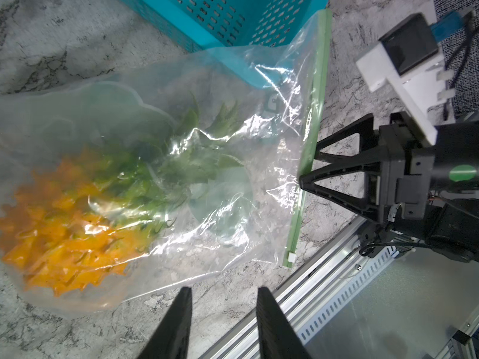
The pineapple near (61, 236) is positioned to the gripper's left.
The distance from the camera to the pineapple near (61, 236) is 15.7 cm.
